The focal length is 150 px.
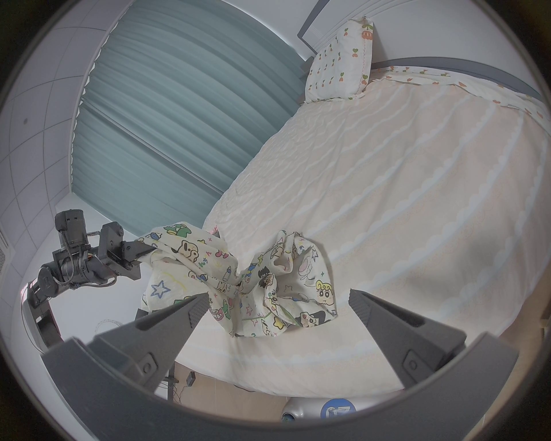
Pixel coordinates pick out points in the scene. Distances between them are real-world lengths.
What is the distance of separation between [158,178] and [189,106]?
92.7 cm

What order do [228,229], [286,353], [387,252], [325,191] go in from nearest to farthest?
[387,252] → [286,353] → [325,191] → [228,229]

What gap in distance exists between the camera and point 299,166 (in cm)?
51.8

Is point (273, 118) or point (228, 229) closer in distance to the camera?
point (228, 229)

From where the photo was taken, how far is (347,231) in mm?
255

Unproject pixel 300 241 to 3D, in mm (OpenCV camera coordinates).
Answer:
(51, 42, 300)

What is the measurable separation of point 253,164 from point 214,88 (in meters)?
0.888

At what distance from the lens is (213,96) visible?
1.100 meters

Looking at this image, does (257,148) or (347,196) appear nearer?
(347,196)

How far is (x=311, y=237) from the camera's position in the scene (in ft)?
1.025

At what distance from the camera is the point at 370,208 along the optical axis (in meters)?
0.238

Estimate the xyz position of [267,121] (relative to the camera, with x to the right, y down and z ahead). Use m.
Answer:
(-0.083, -1.000, 1.331)

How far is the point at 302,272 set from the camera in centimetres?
28.1

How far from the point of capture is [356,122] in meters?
0.372

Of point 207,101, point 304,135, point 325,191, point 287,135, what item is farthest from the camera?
point 207,101

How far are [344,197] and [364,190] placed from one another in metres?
0.045

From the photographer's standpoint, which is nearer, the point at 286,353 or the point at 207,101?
the point at 286,353

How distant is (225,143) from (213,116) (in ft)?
1.012

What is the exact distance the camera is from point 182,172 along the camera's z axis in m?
1.524

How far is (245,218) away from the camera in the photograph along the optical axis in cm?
66.7

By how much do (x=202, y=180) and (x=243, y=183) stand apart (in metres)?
0.856

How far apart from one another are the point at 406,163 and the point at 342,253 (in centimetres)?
20.6

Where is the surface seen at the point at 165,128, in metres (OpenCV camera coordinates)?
(-1.165, -0.981, 1.192)
